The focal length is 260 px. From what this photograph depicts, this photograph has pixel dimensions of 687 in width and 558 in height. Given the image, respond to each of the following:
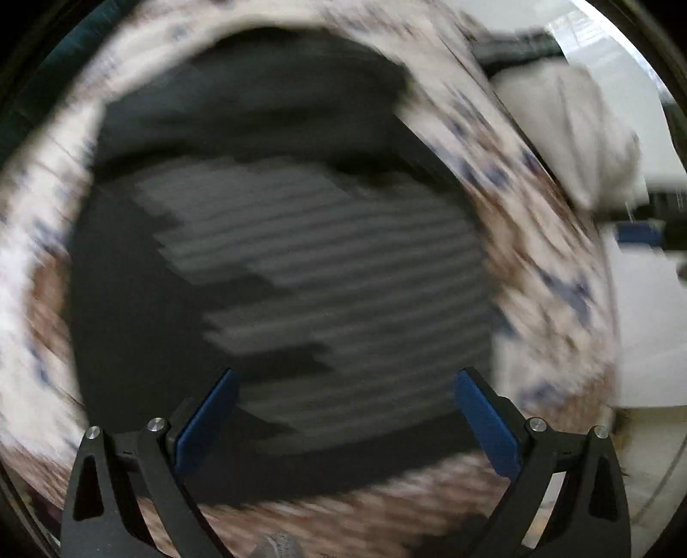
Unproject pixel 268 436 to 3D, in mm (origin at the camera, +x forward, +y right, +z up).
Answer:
(188, -65, -122)

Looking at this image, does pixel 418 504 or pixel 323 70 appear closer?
pixel 418 504

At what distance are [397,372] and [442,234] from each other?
0.14 metres

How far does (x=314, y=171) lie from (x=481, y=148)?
0.725 feet

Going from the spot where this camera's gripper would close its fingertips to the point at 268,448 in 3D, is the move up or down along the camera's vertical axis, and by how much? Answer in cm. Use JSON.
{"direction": "down", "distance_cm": 9.9}

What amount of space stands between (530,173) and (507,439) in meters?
0.37

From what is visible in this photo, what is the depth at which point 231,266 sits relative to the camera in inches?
8.07

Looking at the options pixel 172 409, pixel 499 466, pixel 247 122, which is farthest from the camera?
pixel 247 122

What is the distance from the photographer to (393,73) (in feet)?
0.81

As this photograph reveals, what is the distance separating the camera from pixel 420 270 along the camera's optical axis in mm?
229

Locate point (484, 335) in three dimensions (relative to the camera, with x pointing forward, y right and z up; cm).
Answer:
(23.1, 13.5, -4.5)

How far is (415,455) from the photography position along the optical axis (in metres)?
0.20

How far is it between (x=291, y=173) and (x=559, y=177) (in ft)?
1.20

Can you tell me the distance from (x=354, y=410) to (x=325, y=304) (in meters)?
0.09

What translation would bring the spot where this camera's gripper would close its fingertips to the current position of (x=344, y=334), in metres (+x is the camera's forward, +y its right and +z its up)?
(0.079, -0.001, -0.001)

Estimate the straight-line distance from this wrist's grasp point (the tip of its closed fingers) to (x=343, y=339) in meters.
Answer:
0.08

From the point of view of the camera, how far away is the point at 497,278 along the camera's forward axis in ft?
0.79

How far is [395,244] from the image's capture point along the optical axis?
0.23 metres

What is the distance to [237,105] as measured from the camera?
0.722 ft

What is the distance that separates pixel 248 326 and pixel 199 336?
0.146 ft

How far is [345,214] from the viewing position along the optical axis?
0.23 meters

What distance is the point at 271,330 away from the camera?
204mm

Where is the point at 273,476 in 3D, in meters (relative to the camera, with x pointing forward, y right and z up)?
(0.182, -0.063, -0.164)

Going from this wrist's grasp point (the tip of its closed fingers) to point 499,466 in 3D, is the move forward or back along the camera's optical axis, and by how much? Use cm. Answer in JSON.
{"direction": "back", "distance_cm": 6.9}

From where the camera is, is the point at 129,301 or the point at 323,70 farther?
the point at 323,70

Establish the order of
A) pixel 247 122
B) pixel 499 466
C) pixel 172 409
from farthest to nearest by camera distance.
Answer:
1. pixel 247 122
2. pixel 172 409
3. pixel 499 466
